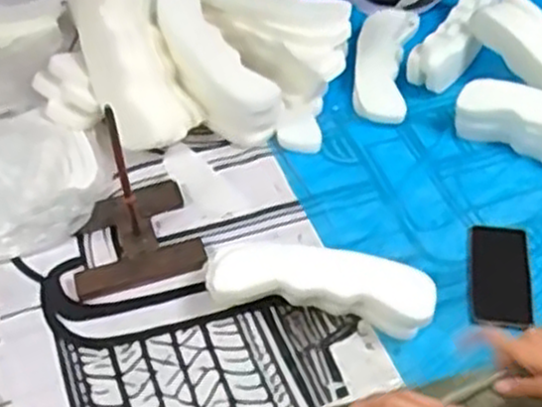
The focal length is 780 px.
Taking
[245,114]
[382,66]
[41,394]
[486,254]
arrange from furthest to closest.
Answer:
[382,66] > [245,114] > [486,254] > [41,394]

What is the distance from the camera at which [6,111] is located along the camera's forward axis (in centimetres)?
117.1

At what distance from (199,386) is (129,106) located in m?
0.435

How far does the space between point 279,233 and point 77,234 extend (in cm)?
27.4

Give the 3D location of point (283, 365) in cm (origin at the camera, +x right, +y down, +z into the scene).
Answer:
(1.5, 19.5, 93.5)

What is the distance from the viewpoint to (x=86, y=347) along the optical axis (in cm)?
96.2

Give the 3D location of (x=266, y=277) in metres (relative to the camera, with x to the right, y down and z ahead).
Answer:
(-0.005, 0.088, 0.926)

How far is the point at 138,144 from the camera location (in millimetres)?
1149

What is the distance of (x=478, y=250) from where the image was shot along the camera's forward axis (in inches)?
41.59

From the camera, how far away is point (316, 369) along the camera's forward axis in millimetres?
932

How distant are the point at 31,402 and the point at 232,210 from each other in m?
0.369

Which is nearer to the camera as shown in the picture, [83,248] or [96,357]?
[96,357]

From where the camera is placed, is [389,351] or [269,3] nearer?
[389,351]

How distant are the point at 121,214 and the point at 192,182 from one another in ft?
0.377

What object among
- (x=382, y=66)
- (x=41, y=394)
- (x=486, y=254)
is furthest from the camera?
(x=382, y=66)

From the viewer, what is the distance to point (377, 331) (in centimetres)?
97.2

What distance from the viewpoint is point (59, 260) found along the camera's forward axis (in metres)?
1.071

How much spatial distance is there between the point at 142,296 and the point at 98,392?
145 millimetres

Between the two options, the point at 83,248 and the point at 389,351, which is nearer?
the point at 389,351

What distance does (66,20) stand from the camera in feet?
4.600

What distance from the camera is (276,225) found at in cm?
109.4

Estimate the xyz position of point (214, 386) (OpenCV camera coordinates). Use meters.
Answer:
(-0.066, 0.217, 0.923)

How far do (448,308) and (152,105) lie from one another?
510 mm
